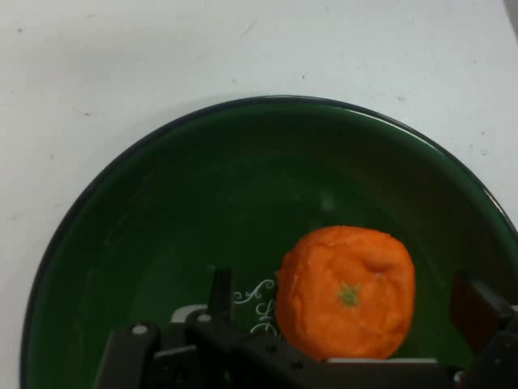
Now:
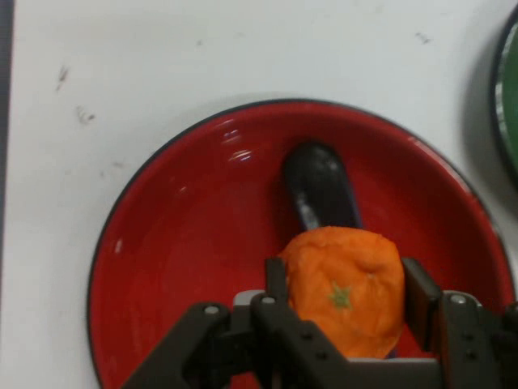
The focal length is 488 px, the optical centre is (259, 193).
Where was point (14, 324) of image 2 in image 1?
out of view
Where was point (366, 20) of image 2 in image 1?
out of view
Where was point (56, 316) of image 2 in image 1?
out of view
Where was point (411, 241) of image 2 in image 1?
out of view
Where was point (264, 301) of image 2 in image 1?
on the gripper
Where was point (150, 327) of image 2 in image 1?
out of view
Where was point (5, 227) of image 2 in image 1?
out of view
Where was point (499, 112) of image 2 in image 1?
out of view
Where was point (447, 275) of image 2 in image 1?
out of view
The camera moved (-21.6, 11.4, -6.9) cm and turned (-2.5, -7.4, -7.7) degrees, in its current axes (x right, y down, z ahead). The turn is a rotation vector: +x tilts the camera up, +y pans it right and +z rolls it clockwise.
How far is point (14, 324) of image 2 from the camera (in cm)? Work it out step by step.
Match in image 1: out of view, so can't triangulate
Depth by eye ≈ 33.3 cm
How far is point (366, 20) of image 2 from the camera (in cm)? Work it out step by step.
Match in image 1: out of view, so can't triangulate
Depth by eye ≈ 34.2 cm
